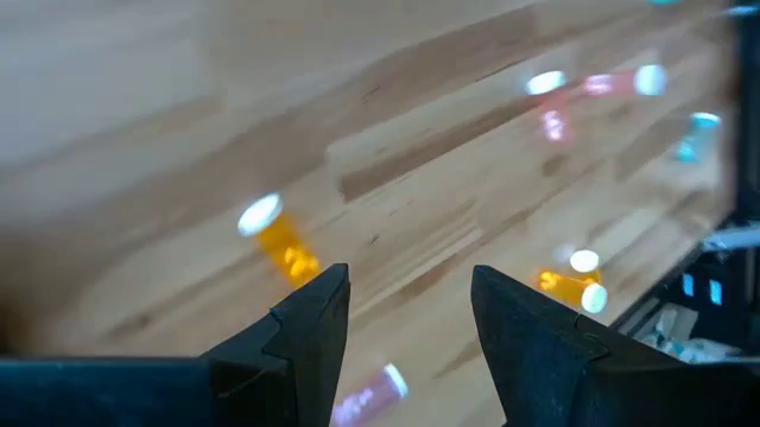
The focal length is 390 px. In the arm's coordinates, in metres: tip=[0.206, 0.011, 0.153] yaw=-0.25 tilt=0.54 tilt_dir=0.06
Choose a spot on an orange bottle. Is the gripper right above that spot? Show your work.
Orange bottle: pixel (265, 223)
Where the gripper would land: (266, 201)
Error right in the image ≈ -0.003 m
Error up in the image ≈ -0.014 m
Image right, in the arm's axes = (cos(yaw), sin(yaw)) = (cos(-0.25), sin(-0.25)) = (0.969, -0.247)
Image up, in the arm's axes = (-sin(yaw), cos(yaw)) = (0.247, 0.969)
Move = error right · image right + error up · image up = -0.003 · (0.969, -0.247) + (-0.014) · (0.247, 0.969) = (-0.006, -0.013) m
New position = tip + move = (0.206, 0.011) + (-0.006, -0.013) = (0.200, -0.002) m
Distance to move = √((-0.006)² + (-0.013)²) = 0.014 m
Lined up (within 0.02 m)? 0.014 < 0.02, so yes
